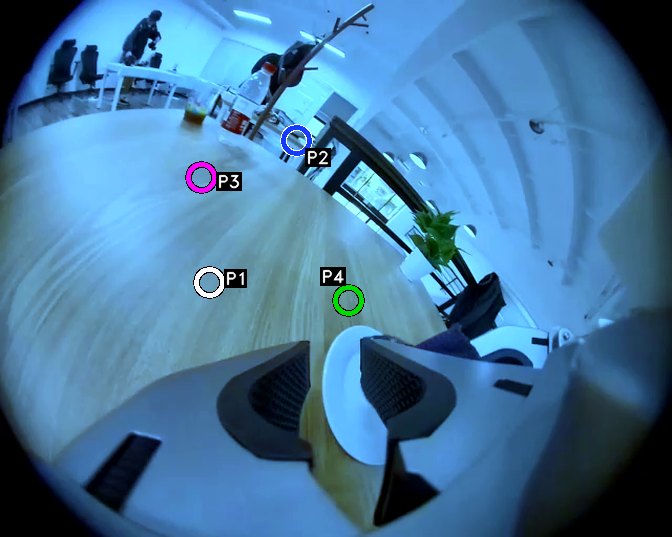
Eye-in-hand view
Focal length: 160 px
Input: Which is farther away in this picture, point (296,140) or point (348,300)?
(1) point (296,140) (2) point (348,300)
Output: (1)
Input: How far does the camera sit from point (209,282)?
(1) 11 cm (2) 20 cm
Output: (1)
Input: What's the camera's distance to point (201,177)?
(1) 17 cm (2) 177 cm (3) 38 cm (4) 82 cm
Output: (1)
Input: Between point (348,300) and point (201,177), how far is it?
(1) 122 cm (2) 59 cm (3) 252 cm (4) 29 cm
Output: (4)
